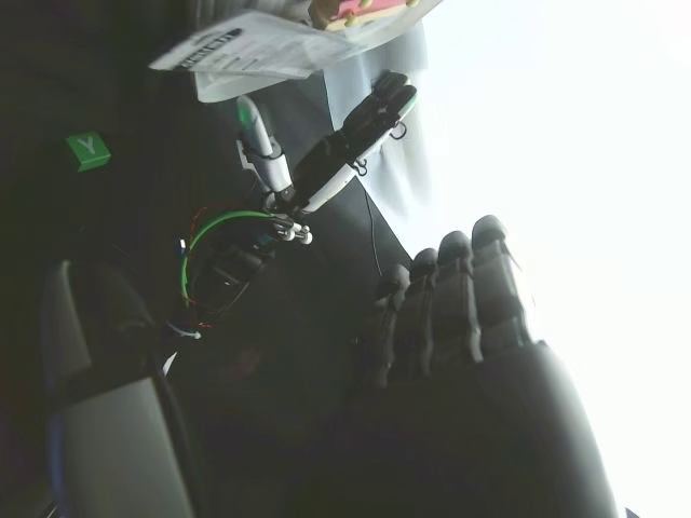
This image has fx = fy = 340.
Depth estimate for the surface at x=395, y=144, please. Use a full sentence.
The distance between the lens and the surface at x=395, y=144 is 0.523m.

